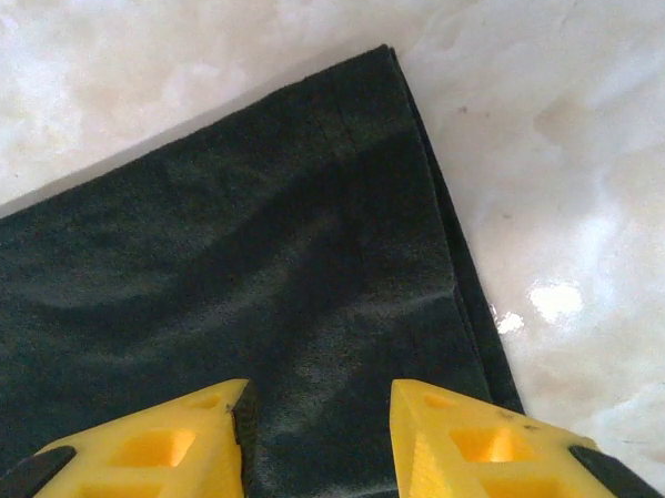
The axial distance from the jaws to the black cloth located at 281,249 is 5.3 cm.
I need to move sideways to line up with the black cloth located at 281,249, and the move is 1.2 cm left.
